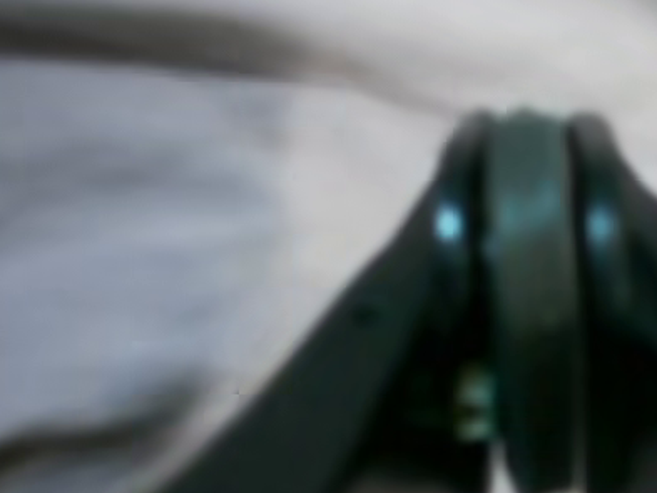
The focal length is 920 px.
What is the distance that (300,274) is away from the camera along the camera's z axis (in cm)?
15.8

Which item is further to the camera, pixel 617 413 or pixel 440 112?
pixel 440 112

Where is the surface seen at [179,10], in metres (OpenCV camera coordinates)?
(-0.022, -0.037, 0.154)

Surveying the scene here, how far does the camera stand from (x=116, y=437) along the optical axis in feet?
0.52

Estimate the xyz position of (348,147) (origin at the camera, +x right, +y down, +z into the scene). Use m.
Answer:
(0.004, -0.016, 0.158)

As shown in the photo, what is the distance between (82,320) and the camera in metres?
0.16

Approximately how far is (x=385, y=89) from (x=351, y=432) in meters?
0.09

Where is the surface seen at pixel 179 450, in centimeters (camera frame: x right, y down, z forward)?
(-2.2, 3.3, 15.8)

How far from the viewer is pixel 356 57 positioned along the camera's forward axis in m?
0.16

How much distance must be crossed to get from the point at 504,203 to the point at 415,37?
0.07 metres

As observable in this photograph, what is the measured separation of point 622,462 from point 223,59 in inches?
3.68

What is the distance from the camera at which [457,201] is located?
96mm

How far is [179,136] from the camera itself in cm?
15.6

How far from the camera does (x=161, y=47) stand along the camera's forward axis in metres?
0.15

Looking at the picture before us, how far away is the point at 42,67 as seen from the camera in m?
0.15

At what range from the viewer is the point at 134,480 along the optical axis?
15.8 centimetres

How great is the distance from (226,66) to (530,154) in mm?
73

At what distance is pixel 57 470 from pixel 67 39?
0.07m
